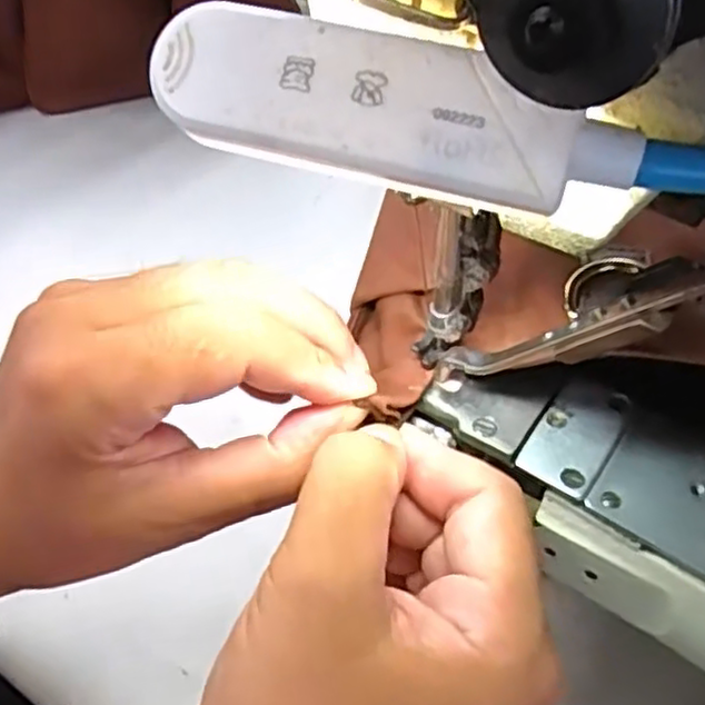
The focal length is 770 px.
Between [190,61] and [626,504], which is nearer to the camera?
[190,61]

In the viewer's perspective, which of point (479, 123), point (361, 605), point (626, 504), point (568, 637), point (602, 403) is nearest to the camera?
point (479, 123)

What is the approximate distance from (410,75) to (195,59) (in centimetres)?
3.8

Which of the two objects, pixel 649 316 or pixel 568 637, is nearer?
pixel 649 316

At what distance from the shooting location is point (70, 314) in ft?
0.637

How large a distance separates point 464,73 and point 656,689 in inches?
11.32

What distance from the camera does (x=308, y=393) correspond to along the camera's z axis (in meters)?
0.212

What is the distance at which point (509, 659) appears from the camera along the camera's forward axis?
180 millimetres

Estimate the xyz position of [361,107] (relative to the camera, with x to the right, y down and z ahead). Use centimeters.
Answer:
(0.2, -4.1, 13.0)

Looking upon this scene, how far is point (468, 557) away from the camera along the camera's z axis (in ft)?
0.644

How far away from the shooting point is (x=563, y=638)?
32.9 centimetres

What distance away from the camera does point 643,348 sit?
8.48 inches

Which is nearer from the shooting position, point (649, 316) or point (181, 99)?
point (181, 99)

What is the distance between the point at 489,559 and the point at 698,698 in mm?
186

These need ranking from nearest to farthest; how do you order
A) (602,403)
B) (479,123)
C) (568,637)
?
(479,123) → (602,403) → (568,637)

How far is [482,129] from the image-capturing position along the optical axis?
0.128 metres

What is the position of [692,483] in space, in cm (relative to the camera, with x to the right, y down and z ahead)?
(9.4, 3.6, 21.7)

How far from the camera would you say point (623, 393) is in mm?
235

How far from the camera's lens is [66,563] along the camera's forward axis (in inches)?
8.64

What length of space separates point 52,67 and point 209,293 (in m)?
0.498

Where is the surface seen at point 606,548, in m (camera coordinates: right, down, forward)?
(0.069, 0.054, 0.213)

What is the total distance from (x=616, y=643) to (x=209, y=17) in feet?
0.976

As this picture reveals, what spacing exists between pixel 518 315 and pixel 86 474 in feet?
0.441
